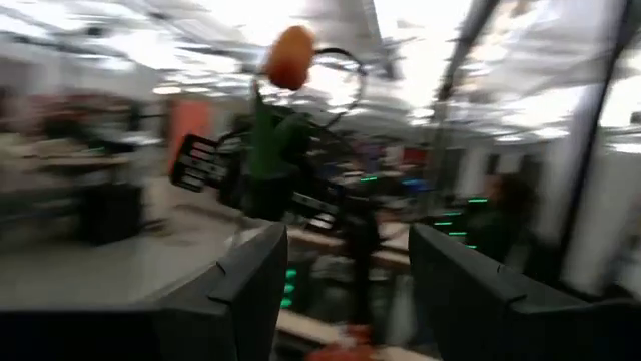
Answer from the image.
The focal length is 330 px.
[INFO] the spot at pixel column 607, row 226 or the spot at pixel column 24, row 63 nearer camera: the spot at pixel column 607, row 226
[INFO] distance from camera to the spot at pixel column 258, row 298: 0.07 m
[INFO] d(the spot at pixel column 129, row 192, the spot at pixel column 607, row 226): 4.69 m
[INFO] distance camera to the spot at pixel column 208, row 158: 0.34 m
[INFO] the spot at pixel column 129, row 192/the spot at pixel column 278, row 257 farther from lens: the spot at pixel column 129, row 192
